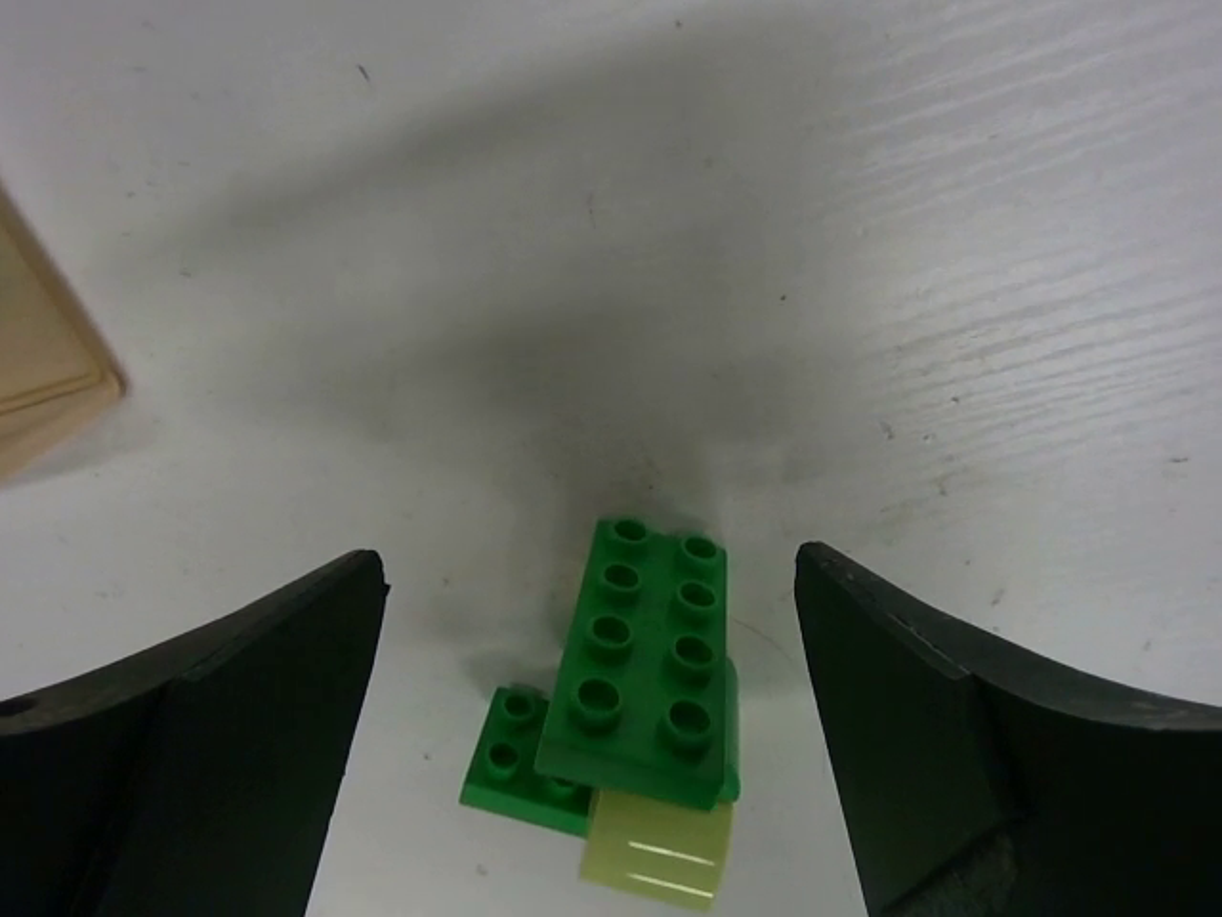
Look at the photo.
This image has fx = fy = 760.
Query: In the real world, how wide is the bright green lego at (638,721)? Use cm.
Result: Around 3.1 centimeters, I'd say.
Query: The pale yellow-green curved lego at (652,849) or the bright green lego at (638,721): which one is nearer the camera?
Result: Going with the bright green lego.
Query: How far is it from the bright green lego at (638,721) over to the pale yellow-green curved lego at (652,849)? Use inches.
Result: Just about 2.3 inches.
